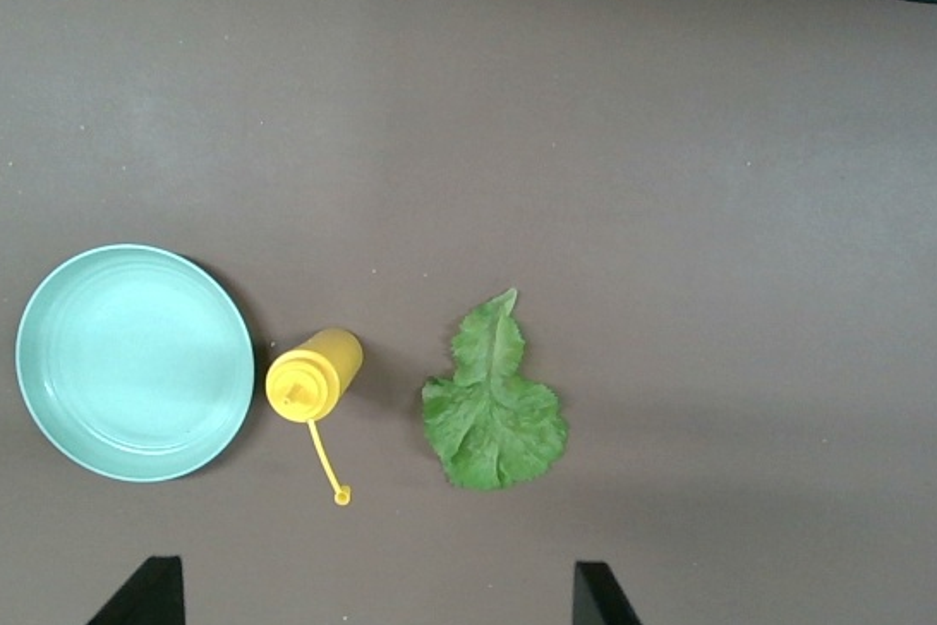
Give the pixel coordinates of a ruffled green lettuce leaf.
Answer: (498, 409)
